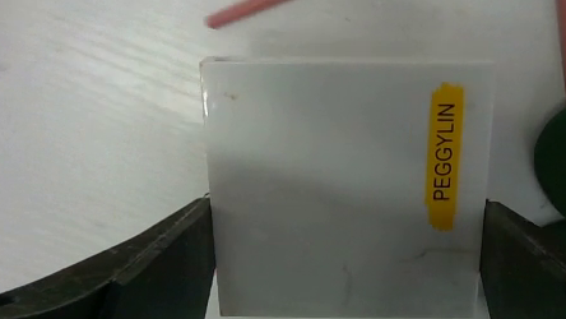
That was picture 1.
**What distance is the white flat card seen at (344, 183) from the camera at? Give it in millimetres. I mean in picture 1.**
130

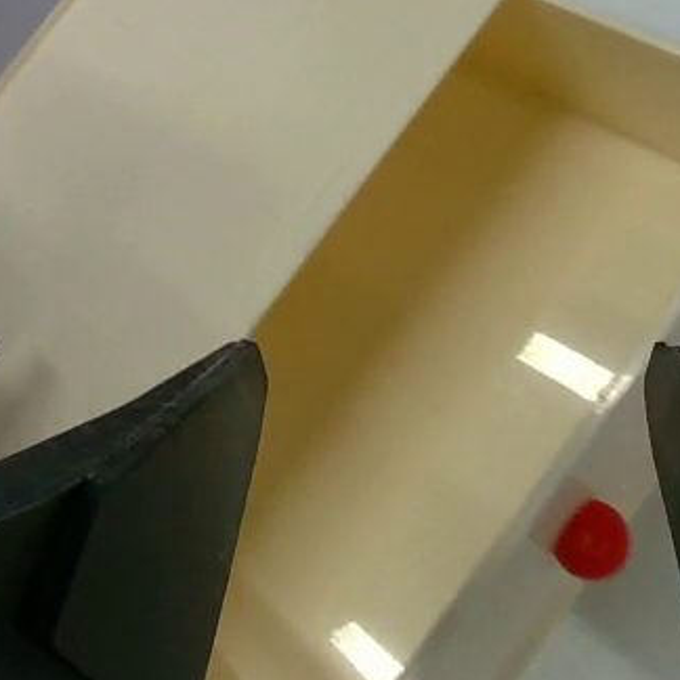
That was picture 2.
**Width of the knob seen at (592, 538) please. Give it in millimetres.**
19

